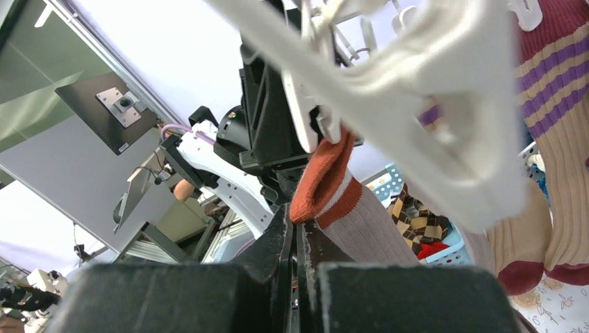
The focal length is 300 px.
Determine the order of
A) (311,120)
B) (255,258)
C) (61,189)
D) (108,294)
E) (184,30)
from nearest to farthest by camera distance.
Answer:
(108,294) → (255,258) → (311,120) → (184,30) → (61,189)

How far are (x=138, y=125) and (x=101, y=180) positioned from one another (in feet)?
5.551

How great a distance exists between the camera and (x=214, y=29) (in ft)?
2.398

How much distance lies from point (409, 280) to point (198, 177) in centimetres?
49.1

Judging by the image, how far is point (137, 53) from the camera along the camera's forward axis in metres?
0.826

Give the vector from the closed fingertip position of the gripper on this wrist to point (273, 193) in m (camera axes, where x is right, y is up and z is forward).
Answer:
(-0.026, -0.007, 0.181)

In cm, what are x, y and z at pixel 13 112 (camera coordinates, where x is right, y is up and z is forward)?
(-285.4, 58.4, 299.1)

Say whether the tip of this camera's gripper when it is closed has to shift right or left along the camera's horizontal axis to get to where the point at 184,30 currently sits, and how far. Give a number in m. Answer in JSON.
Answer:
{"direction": "left", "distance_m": 0.285}

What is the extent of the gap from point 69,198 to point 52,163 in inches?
10.91

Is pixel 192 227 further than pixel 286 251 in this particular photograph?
Yes

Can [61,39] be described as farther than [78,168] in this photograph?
Yes

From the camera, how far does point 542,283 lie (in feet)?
1.330

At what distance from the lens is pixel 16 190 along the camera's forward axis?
8.383ft

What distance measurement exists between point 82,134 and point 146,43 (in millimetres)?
1949

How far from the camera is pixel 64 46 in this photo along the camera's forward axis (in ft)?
8.612

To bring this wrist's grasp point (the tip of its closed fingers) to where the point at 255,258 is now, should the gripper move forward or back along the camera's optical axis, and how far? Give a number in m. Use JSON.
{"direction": "back", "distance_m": 0.071}

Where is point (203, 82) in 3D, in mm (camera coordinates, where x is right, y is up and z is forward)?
(-260, 244, 833)

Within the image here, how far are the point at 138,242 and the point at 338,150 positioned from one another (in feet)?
8.865

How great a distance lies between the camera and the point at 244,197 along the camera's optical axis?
563mm

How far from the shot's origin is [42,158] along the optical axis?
2055mm

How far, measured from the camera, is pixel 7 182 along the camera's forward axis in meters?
2.535

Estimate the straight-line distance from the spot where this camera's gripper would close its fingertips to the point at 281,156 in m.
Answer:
0.041

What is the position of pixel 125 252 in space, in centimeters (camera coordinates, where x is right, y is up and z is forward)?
(-134.5, -64.9, 233.1)

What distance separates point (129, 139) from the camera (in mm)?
877

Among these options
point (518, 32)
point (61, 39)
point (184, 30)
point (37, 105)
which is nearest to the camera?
point (518, 32)

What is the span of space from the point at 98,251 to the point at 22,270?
30.40 inches
